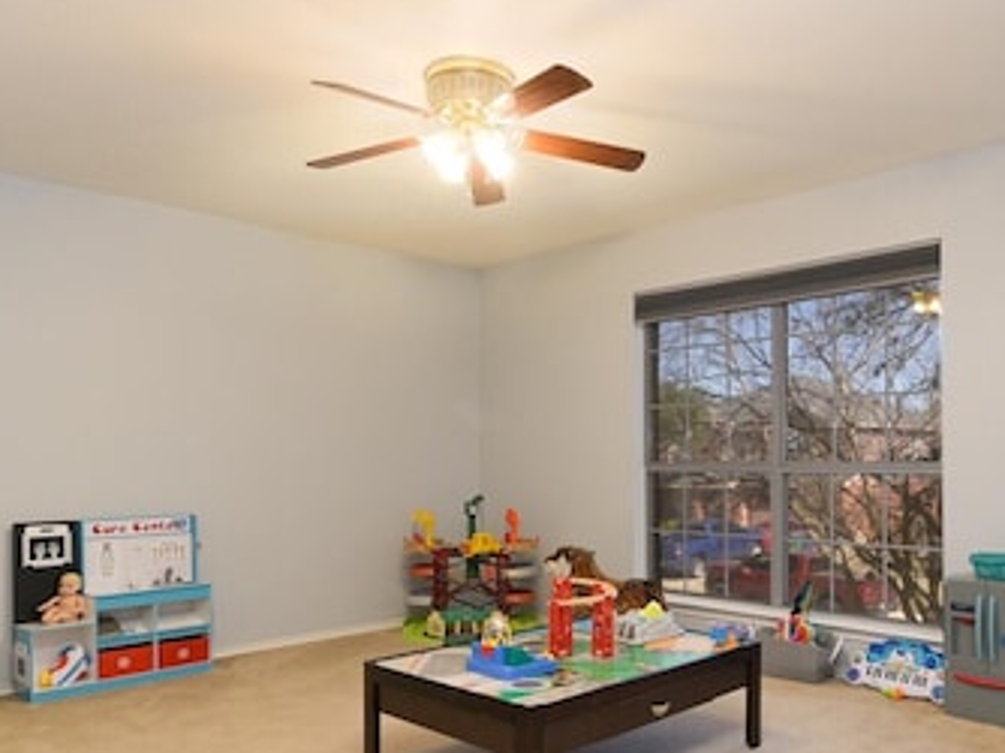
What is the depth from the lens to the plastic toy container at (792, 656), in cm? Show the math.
Opposite edges: (761, 653), (834, 662)
Actual size parallel to the image plane ≈ 36.6 cm
Size in pixels = sqrt((834 - 761)^2 + (662 - 653)^2) = 74 px
Focal length ≈ 890 px
Depth = focal length * actual size / size in pixels = 890 * 36.6 / 74 = 440.2 cm
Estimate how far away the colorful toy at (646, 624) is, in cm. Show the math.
Opposite edges: (618, 639), (678, 622)
Actual size parallel to the image plane ≈ 24.0 cm
Size in pixels = sqrt((678 - 618)^2 + (639 - 622)^2) = 62 px
Depth = focal length * actual size / size in pixels = 890 * 24.0 / 62 = 344.5 cm
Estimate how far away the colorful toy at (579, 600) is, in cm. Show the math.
Opposite edges: (568, 575), (568, 659)
Actual size parallel to the image plane ≈ 30.0 cm
Size in pixels = 659 - 575 = 84 px
Depth = focal length * actual size / size in pixels = 890 * 30.0 / 84 = 317.9 cm
